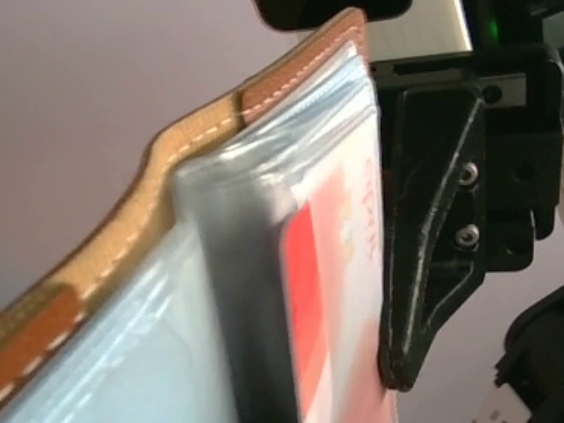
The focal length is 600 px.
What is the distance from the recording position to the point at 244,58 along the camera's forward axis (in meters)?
0.661

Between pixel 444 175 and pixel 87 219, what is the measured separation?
0.647 metres

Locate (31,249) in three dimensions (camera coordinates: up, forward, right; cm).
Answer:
(-4.8, 74.7, -31.0)

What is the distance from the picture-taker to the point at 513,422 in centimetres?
39.4

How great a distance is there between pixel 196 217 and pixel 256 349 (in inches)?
0.78

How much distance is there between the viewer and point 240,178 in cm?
7.1

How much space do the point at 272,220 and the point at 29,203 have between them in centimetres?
72.4

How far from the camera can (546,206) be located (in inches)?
7.47

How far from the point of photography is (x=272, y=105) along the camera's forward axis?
8.4cm

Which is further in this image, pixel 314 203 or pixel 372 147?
pixel 372 147

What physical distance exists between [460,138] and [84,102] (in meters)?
0.611

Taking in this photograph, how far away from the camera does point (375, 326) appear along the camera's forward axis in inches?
4.75

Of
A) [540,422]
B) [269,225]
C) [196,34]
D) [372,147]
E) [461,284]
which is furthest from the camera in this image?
[196,34]

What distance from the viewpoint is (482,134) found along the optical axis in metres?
0.160

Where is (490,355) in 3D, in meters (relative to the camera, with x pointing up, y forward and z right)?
(-0.188, 0.749, 0.273)

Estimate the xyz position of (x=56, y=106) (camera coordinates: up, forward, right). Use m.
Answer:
(0.117, 0.694, -0.254)

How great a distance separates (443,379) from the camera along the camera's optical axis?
0.766 meters

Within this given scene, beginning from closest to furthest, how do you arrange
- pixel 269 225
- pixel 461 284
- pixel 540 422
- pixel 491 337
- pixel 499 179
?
pixel 269 225 → pixel 461 284 → pixel 499 179 → pixel 540 422 → pixel 491 337

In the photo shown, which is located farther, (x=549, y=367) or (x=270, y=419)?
(x=549, y=367)

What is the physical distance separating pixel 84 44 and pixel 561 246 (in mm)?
594

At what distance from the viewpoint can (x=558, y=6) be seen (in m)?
0.231

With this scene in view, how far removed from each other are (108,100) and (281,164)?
65.3cm

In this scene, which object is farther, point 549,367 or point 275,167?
point 549,367
